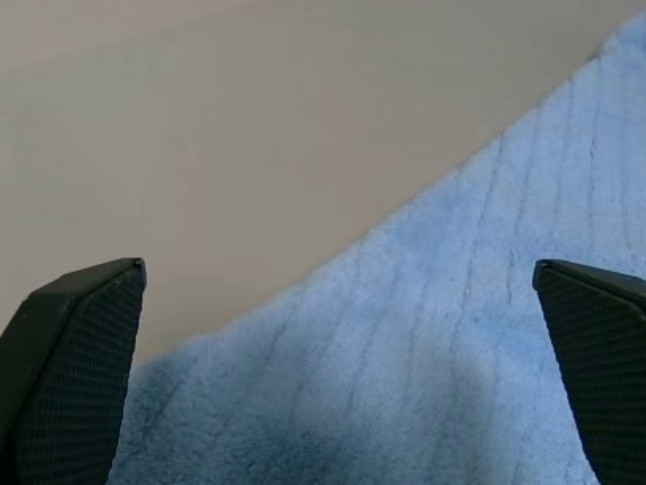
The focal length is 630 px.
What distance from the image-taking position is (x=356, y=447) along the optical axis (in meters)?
0.130

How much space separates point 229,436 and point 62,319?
0.064 meters

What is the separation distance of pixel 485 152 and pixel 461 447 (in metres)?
0.125

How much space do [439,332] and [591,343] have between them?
0.214ft

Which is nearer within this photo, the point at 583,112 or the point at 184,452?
the point at 184,452

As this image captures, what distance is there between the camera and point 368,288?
16.5 cm

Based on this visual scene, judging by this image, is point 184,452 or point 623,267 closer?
point 184,452

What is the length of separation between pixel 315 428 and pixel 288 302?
36mm

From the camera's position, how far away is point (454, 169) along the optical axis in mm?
225

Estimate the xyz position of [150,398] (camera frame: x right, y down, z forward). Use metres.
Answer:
(-0.036, 0.033, 0.130)

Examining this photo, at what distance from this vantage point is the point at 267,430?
129 mm

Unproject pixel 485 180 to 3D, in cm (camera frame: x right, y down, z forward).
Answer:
(5.4, -2.1, 21.3)

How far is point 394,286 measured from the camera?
16.7 centimetres

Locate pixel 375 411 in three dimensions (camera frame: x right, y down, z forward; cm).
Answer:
(1.1, 3.6, 13.6)

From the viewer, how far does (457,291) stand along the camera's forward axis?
0.550ft

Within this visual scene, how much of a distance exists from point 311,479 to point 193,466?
2.3 centimetres

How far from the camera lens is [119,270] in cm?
9.1

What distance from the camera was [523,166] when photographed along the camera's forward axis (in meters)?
0.222

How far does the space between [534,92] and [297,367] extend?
7.46 inches

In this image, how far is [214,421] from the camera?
0.419ft
